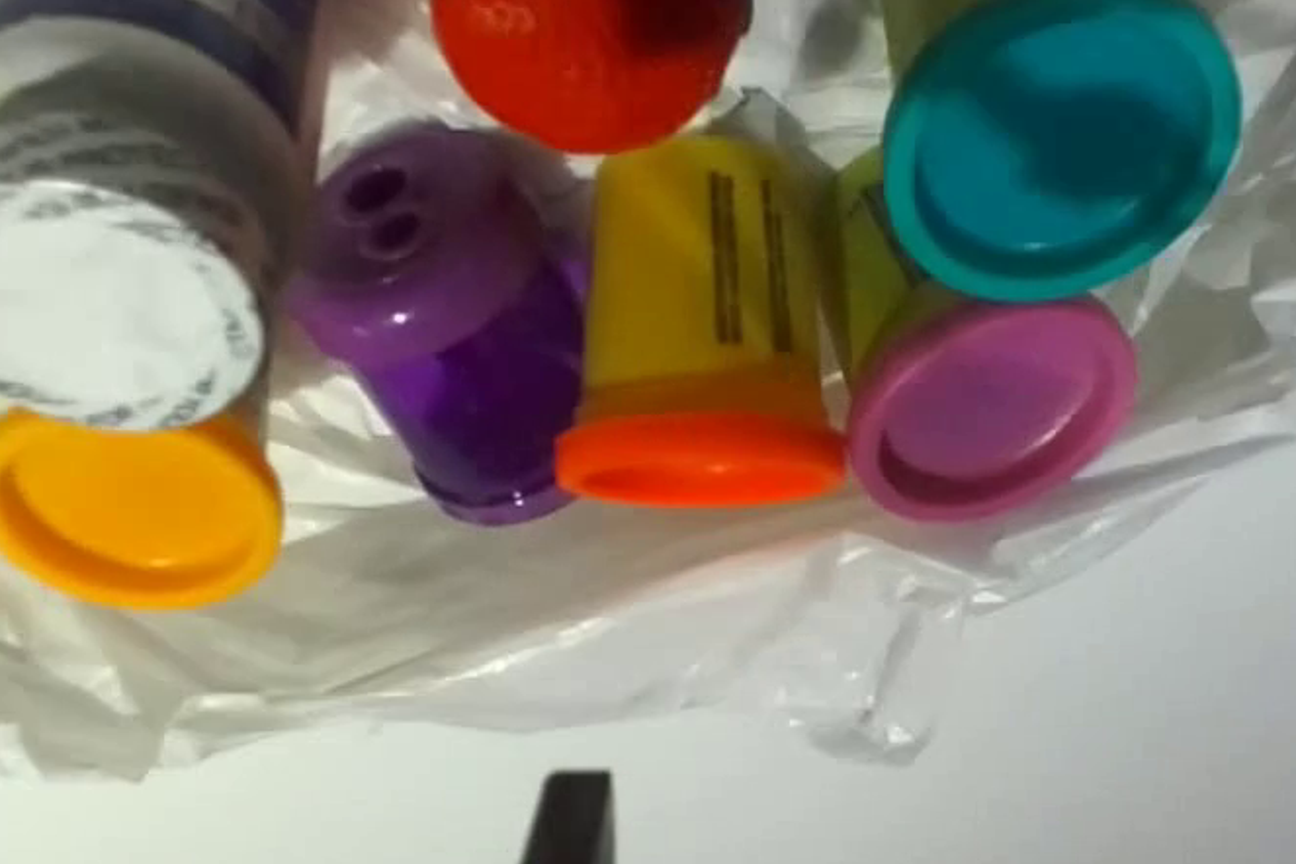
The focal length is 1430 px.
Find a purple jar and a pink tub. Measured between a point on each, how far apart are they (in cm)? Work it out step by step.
Purple jar: at (456, 354), depth ≈ 24.4 cm
Pink tub: at (990, 413), depth ≈ 24.2 cm
Gap across the image ≈ 9.1 cm
Depth gap = 24.4 − 24.2 = 0.2 cm
Total distance = √(gap across the image² + depth gap²) = √(9.1² + 0.2²) = 9.1 cm
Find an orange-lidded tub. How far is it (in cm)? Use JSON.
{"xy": [708, 278], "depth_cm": 23.6}
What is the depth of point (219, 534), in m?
0.26
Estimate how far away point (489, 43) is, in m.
0.20
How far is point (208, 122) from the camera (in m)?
0.17
